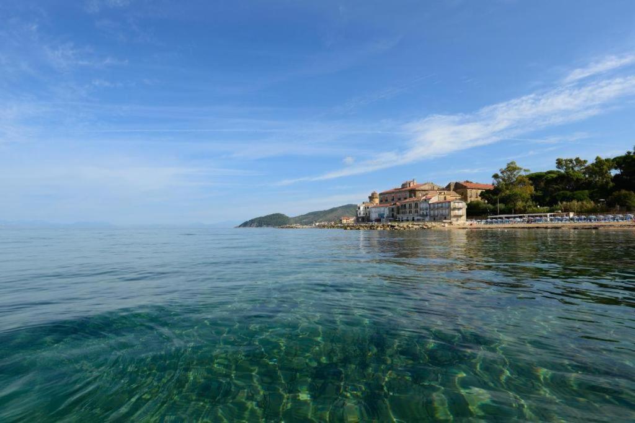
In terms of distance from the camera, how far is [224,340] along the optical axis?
24.9ft

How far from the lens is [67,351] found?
7105mm

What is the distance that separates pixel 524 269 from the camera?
1742 cm

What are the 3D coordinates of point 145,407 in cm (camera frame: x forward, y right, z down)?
(496, -263, 301)

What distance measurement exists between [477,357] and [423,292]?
5862 millimetres

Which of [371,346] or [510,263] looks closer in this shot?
[371,346]

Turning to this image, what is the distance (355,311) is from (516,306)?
4.93 m

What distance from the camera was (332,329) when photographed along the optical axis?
8180 millimetres

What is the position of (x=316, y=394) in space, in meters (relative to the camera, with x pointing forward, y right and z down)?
(5.25, -0.02, 2.97)

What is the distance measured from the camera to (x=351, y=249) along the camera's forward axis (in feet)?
110

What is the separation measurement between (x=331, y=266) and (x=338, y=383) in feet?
49.6

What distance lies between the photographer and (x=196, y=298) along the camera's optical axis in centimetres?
1181

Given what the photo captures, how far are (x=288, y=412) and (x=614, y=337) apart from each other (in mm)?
7526

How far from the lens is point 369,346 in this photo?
7.09m

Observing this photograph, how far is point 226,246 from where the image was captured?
1569 inches

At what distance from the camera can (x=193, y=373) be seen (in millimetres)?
5996

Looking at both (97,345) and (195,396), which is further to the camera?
(97,345)

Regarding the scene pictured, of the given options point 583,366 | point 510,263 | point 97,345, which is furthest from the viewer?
point 510,263

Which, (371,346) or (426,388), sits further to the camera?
(371,346)

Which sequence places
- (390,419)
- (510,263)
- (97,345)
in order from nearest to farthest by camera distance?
(390,419), (97,345), (510,263)

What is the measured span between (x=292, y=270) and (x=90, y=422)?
47.2 ft

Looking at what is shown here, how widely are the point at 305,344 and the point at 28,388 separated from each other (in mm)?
4996

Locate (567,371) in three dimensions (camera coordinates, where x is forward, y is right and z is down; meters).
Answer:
(5.77, 4.45, 2.86)
